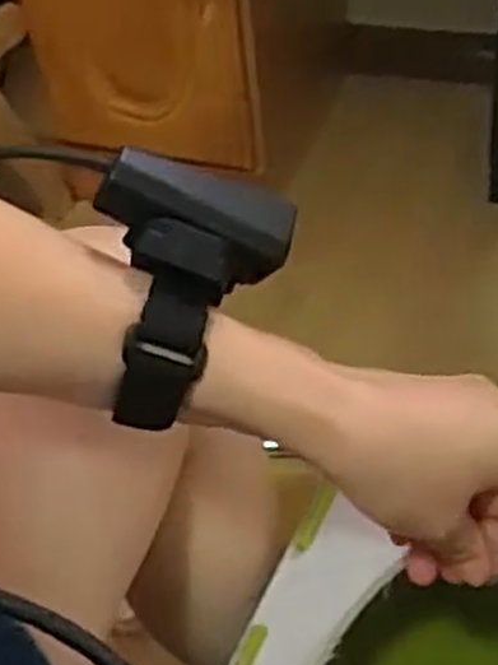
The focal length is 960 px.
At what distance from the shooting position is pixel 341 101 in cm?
144.5

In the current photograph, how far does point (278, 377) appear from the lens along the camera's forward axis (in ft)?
1.109

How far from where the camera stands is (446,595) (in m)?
0.553

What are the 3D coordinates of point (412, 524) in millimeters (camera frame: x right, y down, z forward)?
(63, 74, 366)

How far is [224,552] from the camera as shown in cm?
48.9

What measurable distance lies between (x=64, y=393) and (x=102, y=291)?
0.145 ft

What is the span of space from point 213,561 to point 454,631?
0.163 meters

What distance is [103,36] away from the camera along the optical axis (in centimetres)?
111.9

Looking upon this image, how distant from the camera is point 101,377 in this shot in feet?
1.114

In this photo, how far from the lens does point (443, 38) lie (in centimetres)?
139.2

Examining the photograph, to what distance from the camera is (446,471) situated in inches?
14.13

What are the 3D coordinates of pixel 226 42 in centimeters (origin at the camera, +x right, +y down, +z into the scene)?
(-2.5, -31.9, 108.4)

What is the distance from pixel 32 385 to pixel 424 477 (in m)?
0.148

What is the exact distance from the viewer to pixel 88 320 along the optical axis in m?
0.330

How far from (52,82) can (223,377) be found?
36.45 inches

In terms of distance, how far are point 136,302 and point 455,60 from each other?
1179 millimetres

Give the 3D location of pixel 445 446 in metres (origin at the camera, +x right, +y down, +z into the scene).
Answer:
(0.074, 0.043, 0.358)
